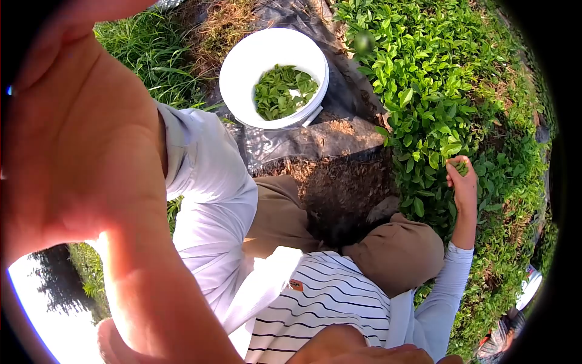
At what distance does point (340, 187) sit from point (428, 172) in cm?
31.9

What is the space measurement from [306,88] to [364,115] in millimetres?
232

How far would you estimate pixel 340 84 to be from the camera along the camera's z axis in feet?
1.846

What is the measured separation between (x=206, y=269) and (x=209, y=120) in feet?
0.521

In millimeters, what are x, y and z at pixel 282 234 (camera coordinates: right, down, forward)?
(7, 101, 343)

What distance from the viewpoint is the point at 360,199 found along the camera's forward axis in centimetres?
62.4

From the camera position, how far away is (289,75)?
1.866ft

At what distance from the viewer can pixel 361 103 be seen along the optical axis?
593 mm

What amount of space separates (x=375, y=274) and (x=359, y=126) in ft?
1.516

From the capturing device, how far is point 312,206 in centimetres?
65.1

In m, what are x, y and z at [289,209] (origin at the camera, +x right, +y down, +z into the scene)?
(0.020, 0.053, 0.349)

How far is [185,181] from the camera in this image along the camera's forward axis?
0.133 metres

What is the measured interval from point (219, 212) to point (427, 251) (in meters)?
0.381

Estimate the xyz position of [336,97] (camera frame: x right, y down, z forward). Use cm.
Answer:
(19.7, -28.7, 57.3)

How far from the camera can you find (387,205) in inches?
21.79

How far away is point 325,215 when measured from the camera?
0.657 m

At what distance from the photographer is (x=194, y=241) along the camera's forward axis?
0.636 ft
